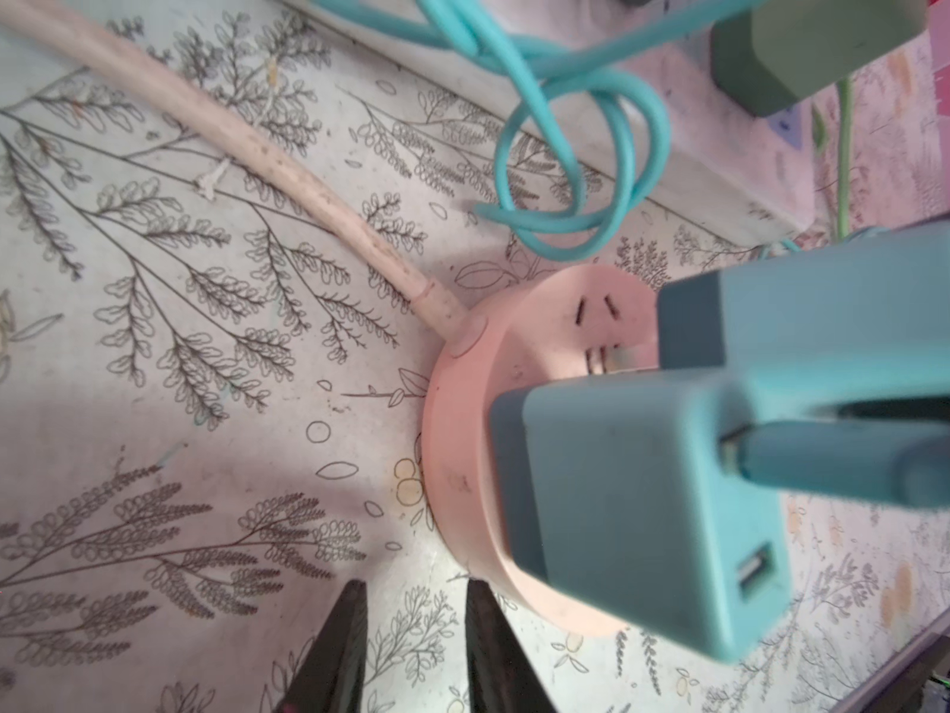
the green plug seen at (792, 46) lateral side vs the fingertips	right
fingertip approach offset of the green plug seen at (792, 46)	10.7 cm
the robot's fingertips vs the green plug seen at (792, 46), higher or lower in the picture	lower
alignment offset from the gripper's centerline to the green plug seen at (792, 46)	right by 13.1 cm, up by 12.0 cm
